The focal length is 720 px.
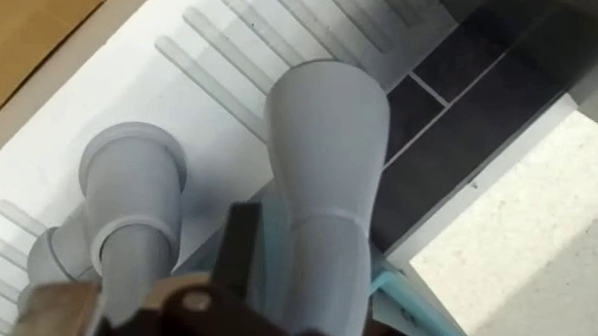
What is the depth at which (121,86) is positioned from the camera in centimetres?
33.9

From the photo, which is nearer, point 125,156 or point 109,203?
point 109,203

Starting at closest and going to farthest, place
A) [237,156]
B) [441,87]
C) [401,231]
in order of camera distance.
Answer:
[401,231]
[441,87]
[237,156]

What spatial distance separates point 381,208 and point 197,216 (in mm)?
116

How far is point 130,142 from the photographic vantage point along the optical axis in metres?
0.34

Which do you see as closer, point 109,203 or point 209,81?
point 109,203

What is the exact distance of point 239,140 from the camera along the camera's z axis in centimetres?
36.2

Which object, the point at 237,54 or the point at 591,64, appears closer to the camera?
the point at 591,64

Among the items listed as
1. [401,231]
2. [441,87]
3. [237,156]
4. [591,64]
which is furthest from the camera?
[237,156]

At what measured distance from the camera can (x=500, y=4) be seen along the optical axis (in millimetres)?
233

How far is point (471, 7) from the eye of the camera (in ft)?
0.93

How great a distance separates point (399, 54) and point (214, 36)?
9.1 centimetres

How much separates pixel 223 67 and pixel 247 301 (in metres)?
0.23

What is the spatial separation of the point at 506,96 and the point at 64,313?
0.22 m

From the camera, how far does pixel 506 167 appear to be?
0.27m

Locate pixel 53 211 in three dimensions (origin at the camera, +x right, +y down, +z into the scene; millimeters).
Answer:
(-121, 21, 363)

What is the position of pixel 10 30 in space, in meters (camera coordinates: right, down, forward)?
(-0.162, -0.078, 0.413)

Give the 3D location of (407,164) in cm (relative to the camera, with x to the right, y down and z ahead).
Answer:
(4.7, -0.2, 30.7)

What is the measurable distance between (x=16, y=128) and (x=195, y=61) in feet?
0.30

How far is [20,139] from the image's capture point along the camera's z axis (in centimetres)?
34.3

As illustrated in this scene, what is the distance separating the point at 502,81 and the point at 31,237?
0.787 ft

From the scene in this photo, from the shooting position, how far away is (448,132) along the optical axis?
30.2 centimetres

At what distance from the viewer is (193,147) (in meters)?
0.36
